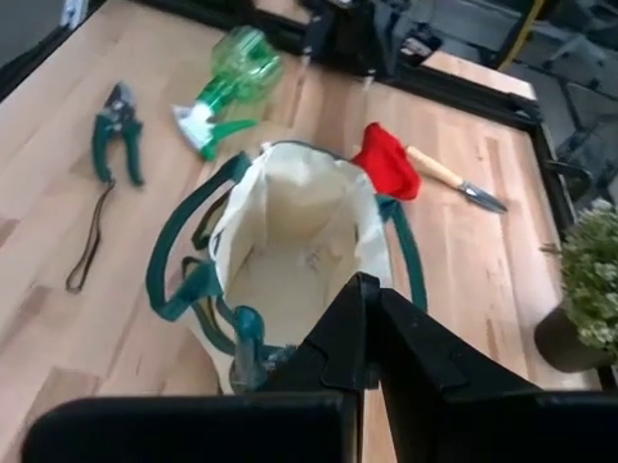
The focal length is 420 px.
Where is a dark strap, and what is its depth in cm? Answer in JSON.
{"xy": [76, 278], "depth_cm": 37.6}
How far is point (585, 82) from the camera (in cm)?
316.3
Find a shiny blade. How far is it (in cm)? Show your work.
Position in the image: (477, 194)
Edge pixels: (460, 185), (504, 211)
Span in the image = √((504 − 460)² + (211 − 185)²) = 51 px
Real span ≈ 7.6 cm
Depth = focal length × real span ÷ span in the image = 420 × 7.6 ÷ 51 = 62.6 cm
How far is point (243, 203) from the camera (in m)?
0.331
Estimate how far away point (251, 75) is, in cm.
54.0
